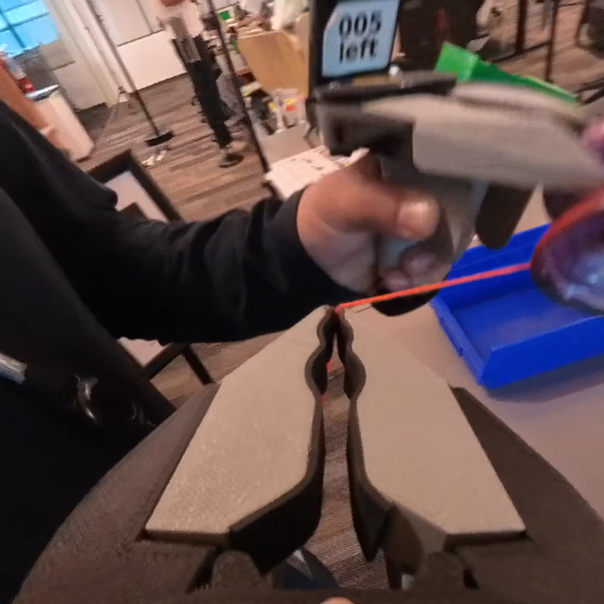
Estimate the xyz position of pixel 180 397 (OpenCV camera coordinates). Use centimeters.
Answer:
(-54.2, 45.1, 182.6)

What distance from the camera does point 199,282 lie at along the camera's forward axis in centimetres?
30.9

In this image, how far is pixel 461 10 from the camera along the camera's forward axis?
92.52 inches

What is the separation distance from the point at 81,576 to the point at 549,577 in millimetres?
68

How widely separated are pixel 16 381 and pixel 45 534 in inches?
2.54

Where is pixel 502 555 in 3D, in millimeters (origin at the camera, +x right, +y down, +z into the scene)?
(31, 39, 55)

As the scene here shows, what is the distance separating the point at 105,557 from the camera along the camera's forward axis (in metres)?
0.059

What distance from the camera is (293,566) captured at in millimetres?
399

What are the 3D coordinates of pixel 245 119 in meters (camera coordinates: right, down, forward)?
(-0.218, -0.717, 1.749)

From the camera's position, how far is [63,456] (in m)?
0.178

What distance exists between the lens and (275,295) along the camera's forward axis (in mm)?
277

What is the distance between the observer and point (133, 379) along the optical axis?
10.13 inches

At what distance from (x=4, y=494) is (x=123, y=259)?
0.221 metres

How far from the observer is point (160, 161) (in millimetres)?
4710

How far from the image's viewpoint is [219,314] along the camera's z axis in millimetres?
313
